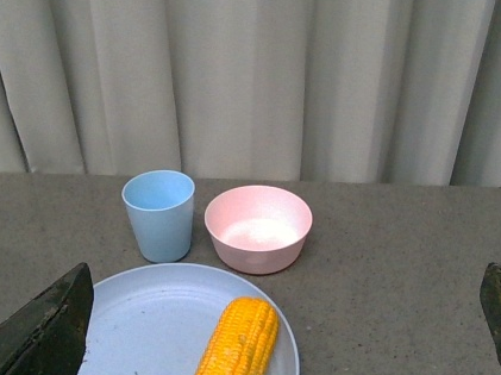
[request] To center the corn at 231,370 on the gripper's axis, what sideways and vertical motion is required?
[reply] left by 0.6 inches / down by 9.4 inches
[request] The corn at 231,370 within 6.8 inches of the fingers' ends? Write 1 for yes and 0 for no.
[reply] 0
